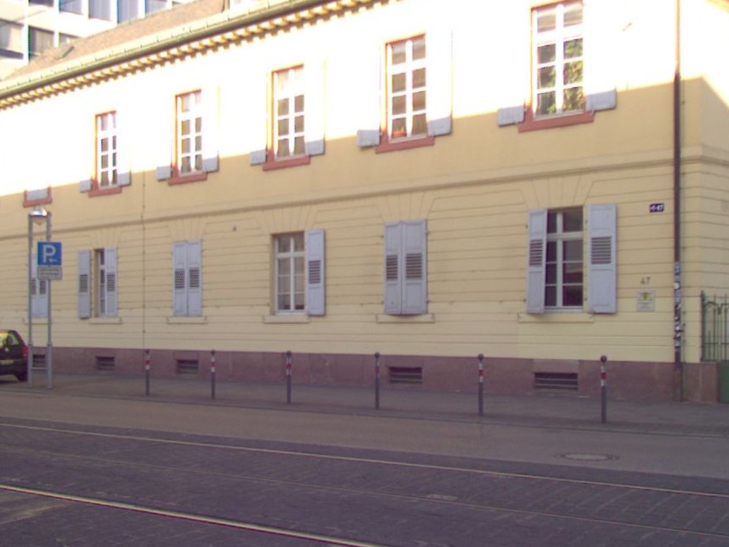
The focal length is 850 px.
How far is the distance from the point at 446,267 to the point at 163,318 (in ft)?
29.6

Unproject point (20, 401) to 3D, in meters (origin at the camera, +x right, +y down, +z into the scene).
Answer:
(-7.32, 2.64, 17.54)

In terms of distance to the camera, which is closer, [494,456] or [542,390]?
[494,456]

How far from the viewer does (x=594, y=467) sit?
839 centimetres

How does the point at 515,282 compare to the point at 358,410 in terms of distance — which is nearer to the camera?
the point at 358,410

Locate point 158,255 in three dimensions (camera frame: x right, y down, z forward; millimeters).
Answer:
(-5847, -500, 23765)

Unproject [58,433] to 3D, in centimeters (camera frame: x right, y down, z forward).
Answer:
(-409, 208, 1101)

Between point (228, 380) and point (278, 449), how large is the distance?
1254 cm

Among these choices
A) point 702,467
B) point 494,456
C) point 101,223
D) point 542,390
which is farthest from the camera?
point 101,223

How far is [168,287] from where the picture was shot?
23501 mm

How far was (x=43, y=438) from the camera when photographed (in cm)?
1048

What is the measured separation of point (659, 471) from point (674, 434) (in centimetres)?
371

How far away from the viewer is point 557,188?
677 inches

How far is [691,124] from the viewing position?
51.9 feet

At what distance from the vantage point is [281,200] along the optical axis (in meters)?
21.1

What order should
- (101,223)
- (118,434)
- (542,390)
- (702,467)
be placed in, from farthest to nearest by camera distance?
(101,223)
(542,390)
(118,434)
(702,467)

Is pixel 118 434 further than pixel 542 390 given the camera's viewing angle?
No

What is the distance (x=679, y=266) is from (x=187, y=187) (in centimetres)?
1308

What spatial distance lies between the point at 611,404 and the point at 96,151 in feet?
56.7

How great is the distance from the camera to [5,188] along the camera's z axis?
28189 mm

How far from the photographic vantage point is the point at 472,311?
1811cm

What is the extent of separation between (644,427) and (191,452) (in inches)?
266

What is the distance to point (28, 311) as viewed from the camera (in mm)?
27237
